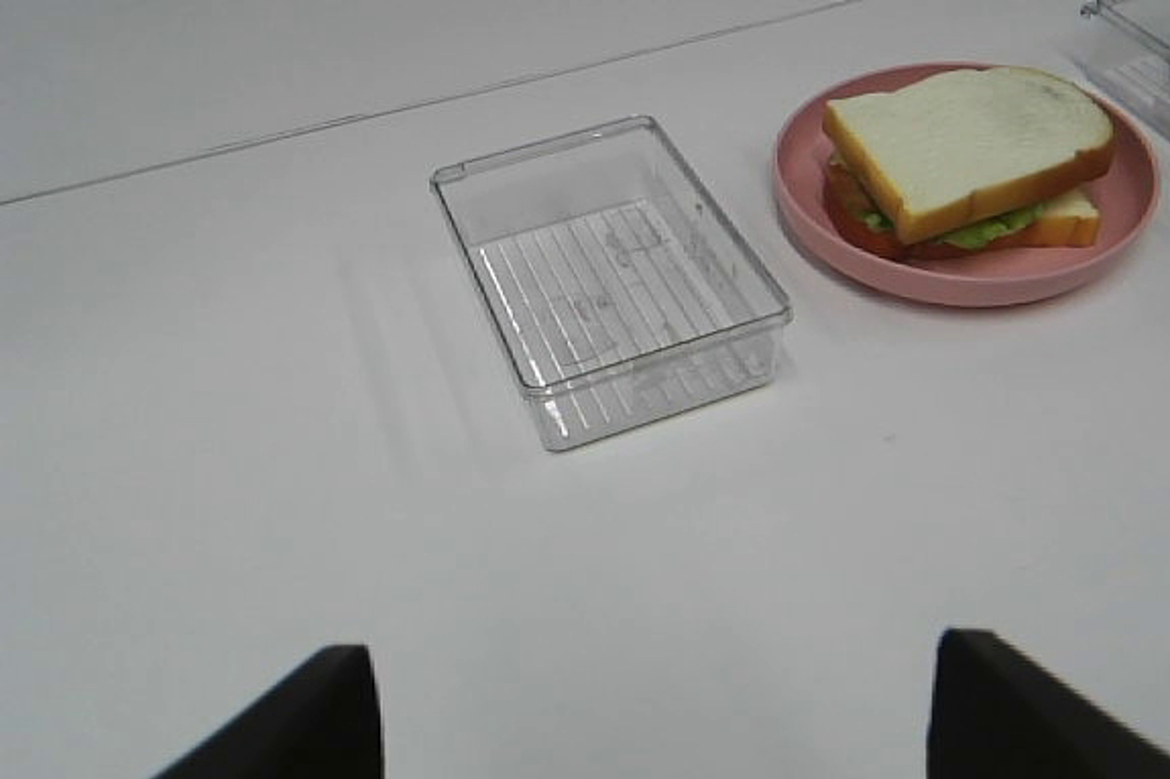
The physical width of the bread slice at pixel (951, 151) comes out to 136 mm.
distance from the plate at pixel (1014, 275) to the bread slice at pixel (951, 151) is roughly 73 mm
